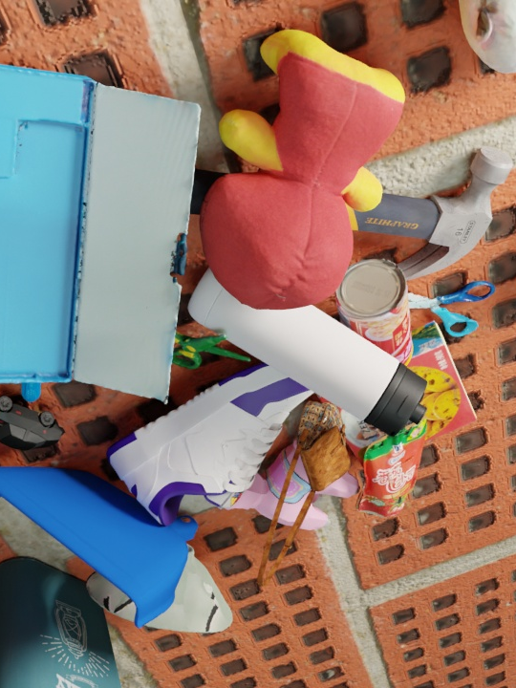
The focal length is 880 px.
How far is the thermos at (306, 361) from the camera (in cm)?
80.5
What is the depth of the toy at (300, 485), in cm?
98.7
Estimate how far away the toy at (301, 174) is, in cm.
69.1
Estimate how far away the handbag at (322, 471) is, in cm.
87.3
